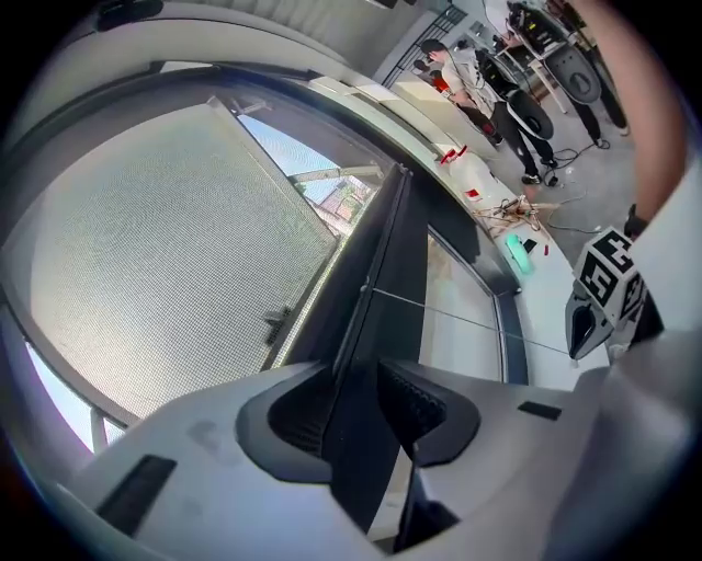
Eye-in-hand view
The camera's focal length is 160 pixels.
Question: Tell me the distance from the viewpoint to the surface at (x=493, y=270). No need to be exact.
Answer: 55cm

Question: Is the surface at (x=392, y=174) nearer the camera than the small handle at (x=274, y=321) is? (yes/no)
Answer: yes

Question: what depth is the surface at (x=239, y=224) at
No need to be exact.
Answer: 40cm

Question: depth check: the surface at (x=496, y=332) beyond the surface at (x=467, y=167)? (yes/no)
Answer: no

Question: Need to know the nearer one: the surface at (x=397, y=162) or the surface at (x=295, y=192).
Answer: the surface at (x=397, y=162)

